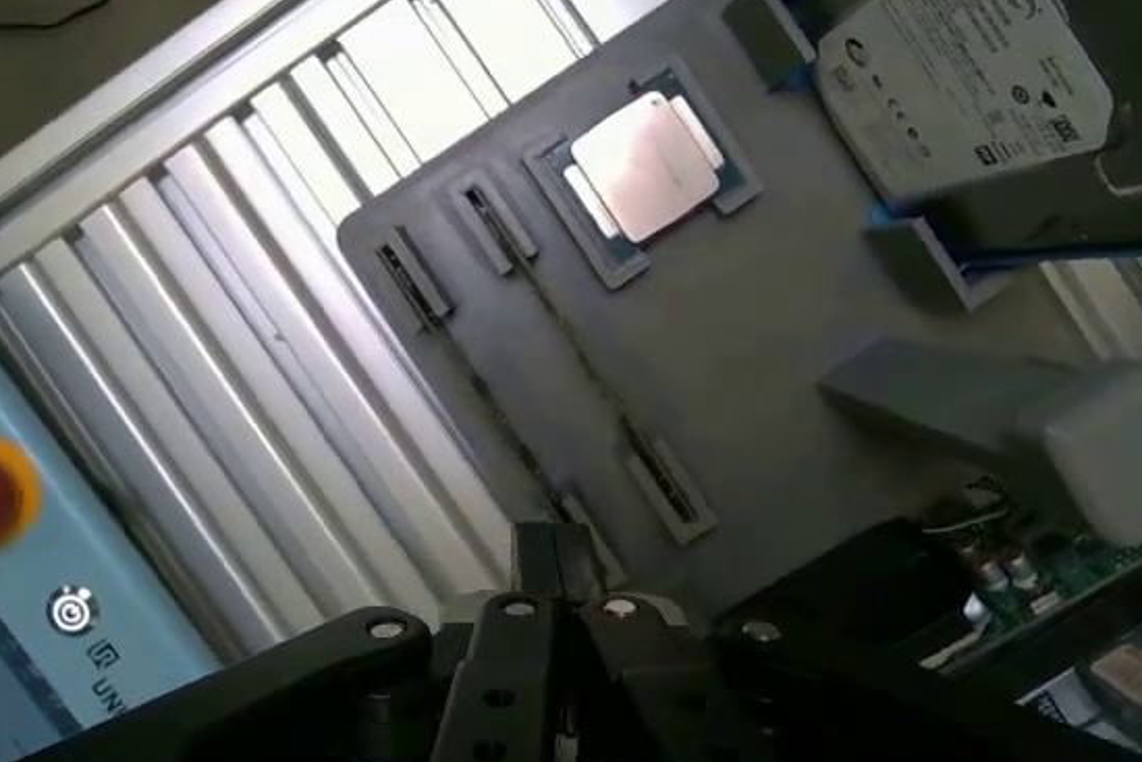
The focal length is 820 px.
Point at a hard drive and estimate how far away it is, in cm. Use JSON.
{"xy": [958, 23], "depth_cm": 20.0}
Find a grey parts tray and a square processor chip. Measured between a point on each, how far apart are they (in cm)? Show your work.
Grey parts tray: at (760, 356), depth: about 29.4 cm
Square processor chip: at (646, 167), depth: about 28.1 cm
Offset in the image plane: about 7.9 cm
Depth offset = 29.4 - 28.1 = 1.3 cm
Straight-line distance = sqrt(offset in the image plane^2 + depth offset^2) = sqrt(7.9^2 + 1.3^2) = 8.0 cm
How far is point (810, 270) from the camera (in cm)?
29.3
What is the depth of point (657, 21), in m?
0.29
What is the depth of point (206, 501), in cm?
31.3
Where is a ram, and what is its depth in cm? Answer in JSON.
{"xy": [590, 368], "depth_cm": 29.6}
